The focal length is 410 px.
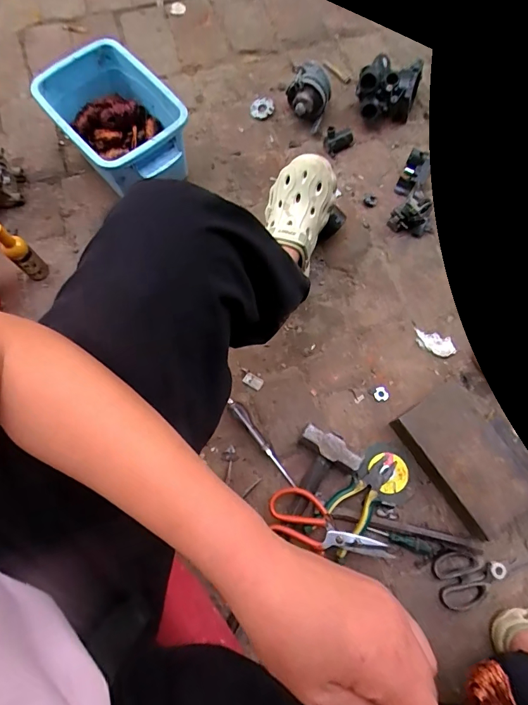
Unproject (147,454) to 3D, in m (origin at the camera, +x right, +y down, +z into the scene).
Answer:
(-0.071, 0.062, 0.248)

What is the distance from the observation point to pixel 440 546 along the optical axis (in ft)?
2.15

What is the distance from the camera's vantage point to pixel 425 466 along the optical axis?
660mm

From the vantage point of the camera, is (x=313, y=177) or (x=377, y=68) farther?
(x=377, y=68)

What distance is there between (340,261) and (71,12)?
93.6cm

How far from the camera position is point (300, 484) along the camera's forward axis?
694mm

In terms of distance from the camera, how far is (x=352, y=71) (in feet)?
2.94

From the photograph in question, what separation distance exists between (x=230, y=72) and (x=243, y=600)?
1.05 m

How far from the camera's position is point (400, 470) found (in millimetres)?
700

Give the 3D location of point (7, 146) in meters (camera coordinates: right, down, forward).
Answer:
(-0.582, -0.466, 0.927)

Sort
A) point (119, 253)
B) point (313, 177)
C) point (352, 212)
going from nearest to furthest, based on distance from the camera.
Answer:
point (119, 253) → point (313, 177) → point (352, 212)

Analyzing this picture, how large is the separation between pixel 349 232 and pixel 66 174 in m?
0.64

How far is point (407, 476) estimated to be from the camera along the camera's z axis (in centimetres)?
69.9

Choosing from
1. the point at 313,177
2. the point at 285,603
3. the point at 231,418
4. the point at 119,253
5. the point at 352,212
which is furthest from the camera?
the point at 352,212

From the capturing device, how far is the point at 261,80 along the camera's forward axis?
86.8cm

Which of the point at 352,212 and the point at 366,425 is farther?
the point at 352,212

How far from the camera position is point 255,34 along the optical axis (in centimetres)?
86.0

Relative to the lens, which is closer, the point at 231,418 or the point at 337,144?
the point at 231,418

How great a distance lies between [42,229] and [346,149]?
0.68 meters

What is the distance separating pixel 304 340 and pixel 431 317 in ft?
0.79

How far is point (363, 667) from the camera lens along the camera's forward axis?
20.0cm

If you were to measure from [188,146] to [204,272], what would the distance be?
68.4cm

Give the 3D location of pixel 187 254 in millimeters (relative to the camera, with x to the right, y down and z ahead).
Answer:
(-59, -75, 313)
